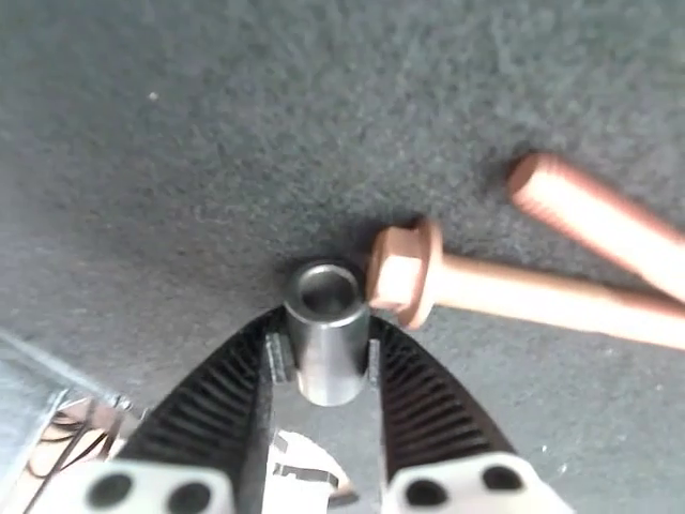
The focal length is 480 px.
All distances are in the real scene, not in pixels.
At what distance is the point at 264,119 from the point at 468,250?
1.92 inches

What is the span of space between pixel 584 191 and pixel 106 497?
0.088m

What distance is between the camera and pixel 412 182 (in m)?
0.090

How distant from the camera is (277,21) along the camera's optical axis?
71 millimetres

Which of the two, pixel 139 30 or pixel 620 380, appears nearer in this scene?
pixel 139 30

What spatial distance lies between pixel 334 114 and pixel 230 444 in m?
0.060

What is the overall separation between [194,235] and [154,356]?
0.245 feet

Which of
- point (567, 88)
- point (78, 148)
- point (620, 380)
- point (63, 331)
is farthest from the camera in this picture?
point (63, 331)

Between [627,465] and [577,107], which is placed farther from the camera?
[627,465]

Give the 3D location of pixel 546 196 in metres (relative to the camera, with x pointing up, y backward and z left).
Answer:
(0.010, -0.078, -0.031)

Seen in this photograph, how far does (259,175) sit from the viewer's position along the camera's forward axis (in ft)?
0.310

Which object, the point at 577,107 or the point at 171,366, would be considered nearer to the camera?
the point at 577,107

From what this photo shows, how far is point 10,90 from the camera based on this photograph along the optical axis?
0.088 m

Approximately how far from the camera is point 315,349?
4.35 inches

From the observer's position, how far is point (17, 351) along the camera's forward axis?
0.594 ft

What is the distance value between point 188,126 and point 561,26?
0.063m

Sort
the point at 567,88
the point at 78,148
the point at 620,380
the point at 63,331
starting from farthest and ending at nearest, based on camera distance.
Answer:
1. the point at 63,331
2. the point at 620,380
3. the point at 78,148
4. the point at 567,88

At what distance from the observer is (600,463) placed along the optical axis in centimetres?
18.1

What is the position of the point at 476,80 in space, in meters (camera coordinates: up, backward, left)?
(0.026, -0.073, -0.018)

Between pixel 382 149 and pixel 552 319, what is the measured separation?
0.162 feet

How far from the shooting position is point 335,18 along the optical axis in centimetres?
6.9

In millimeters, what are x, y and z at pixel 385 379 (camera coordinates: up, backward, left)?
(-27, -106, -7)

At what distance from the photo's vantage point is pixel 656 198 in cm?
8.4
